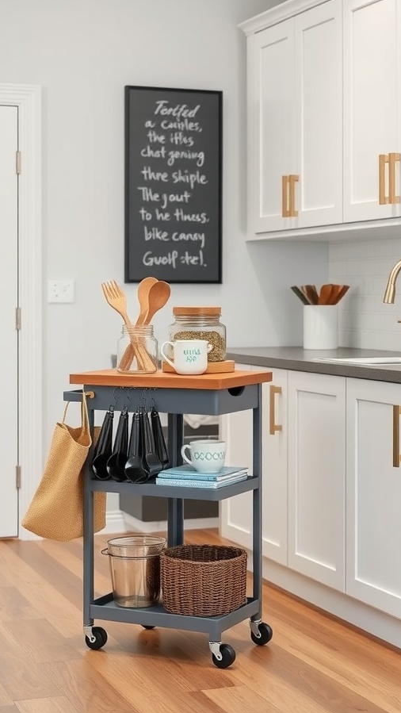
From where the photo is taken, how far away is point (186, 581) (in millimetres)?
2985

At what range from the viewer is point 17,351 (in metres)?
4.66

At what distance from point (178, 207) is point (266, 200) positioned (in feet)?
1.38

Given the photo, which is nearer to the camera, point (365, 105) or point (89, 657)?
point (89, 657)

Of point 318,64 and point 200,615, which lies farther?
point 318,64

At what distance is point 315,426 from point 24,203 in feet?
6.01

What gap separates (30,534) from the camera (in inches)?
185

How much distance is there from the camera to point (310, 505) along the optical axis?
3597mm

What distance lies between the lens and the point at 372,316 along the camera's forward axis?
4.51 metres

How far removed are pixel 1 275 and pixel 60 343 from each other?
40cm

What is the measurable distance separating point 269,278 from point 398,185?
4.78 ft

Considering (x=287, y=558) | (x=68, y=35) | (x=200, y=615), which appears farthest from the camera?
(x=68, y=35)

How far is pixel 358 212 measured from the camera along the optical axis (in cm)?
389

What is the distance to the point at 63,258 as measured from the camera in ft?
15.4

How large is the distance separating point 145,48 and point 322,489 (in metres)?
2.33

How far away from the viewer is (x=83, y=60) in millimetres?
4669

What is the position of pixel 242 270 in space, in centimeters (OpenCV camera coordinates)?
(20, -41, 496)

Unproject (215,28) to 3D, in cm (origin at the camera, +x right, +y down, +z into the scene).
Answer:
(7, -153, 485)

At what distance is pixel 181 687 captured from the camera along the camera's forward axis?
278cm

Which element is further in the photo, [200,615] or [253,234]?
[253,234]

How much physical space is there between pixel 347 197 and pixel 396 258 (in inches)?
18.9

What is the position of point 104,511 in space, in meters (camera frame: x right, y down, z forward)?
(-0.30, 0.48, 3.26)

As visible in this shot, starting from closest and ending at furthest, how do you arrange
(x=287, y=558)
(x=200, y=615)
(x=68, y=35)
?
1. (x=200, y=615)
2. (x=287, y=558)
3. (x=68, y=35)
